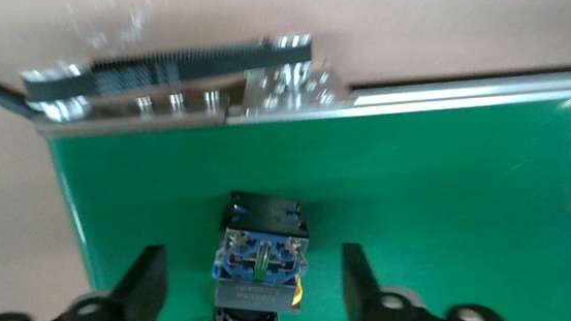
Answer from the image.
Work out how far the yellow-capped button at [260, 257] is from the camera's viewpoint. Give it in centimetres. 16 centimeters.
